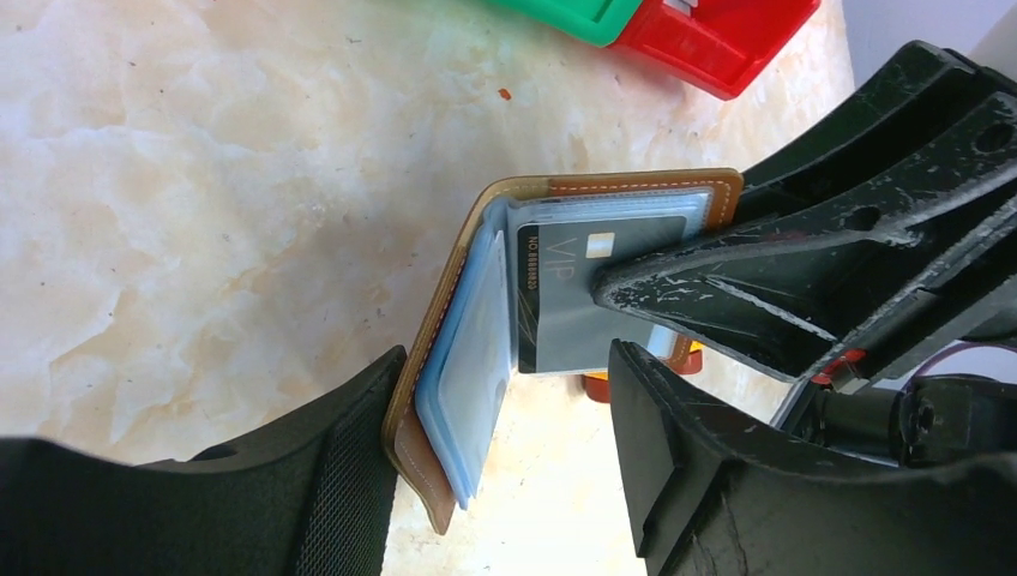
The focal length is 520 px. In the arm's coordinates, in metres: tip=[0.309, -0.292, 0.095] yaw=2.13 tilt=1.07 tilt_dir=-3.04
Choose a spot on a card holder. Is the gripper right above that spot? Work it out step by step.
Card holder: at (404, 437)
Where the gripper would land: (489, 352)
Offset right in the picture ~ -0.040 m
Offset up in the picture ~ -0.016 m
Picture right, in the arm's axes = (cos(yaw), sin(yaw)) = (cos(2.13), sin(2.13)) = (-0.531, 0.848)
Picture up, in the arm's axes = (-sin(yaw), cos(yaw)) = (-0.848, -0.531)
Move = offset right * picture right + offset up * picture up = -0.040 * (-0.531, 0.848) + (-0.016) * (-0.848, -0.531) = (0.035, -0.025) m
New position = tip + move = (0.309, -0.292) + (0.035, -0.025) = (0.344, -0.317) m
Length of the move = sqrt(0.035**2 + (-0.025)**2) = 0.043 m
Lined up (within 0.02 m)? 0.043 >= 0.02, so no
